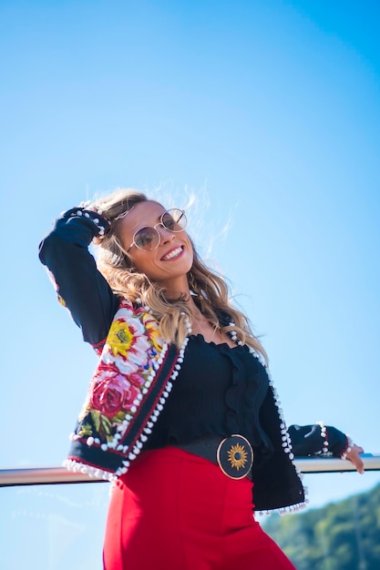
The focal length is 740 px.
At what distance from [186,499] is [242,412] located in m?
0.44

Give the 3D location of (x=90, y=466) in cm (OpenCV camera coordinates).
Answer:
(-32, 58, 236)

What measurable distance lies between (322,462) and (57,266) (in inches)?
56.4

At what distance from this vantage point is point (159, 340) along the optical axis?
2752 millimetres

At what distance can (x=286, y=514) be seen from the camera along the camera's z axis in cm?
304

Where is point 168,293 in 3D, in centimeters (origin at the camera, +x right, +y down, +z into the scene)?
(-10, 4, 324)

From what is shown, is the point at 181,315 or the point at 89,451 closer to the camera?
the point at 89,451

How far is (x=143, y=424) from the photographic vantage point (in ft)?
8.24

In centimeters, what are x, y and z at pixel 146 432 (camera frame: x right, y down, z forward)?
(-15, 50, 251)

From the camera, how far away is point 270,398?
3018mm

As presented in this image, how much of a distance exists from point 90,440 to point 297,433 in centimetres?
114

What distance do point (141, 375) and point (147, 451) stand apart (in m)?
0.26

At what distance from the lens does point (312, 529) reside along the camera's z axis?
3.14m

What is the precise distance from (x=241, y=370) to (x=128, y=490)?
0.64m

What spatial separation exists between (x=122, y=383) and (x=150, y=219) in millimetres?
889

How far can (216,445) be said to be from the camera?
102 inches

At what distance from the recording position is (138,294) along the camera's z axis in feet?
9.81

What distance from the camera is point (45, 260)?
2660mm

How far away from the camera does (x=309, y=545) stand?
3152 mm

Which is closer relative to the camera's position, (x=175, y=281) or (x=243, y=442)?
(x=243, y=442)
